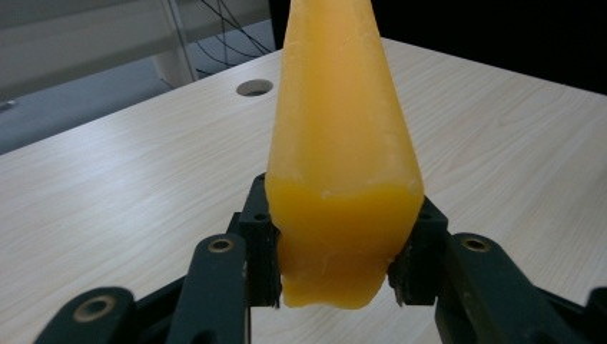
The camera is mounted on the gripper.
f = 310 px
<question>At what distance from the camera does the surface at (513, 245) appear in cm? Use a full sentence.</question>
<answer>From the lens, the surface at (513, 245) is about 21.9 centimetres away.</answer>
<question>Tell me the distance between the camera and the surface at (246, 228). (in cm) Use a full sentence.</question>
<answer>The surface at (246, 228) appears at a camera distance of 7.5 centimetres.</answer>
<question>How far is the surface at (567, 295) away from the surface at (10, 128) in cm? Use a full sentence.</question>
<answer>The direct distance between the surface at (567, 295) and the surface at (10, 128) works out to 194.4 centimetres.</answer>
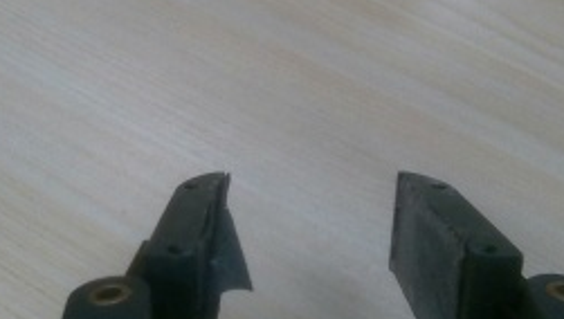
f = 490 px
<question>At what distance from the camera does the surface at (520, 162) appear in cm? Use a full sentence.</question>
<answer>From the lens, the surface at (520, 162) is about 16.0 centimetres away.</answer>
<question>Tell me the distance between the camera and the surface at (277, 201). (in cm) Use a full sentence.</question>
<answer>The surface at (277, 201) appears at a camera distance of 15.2 centimetres.</answer>
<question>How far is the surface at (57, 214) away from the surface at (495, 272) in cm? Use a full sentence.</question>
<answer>The direct distance between the surface at (57, 214) and the surface at (495, 272) works out to 12.6 centimetres.</answer>
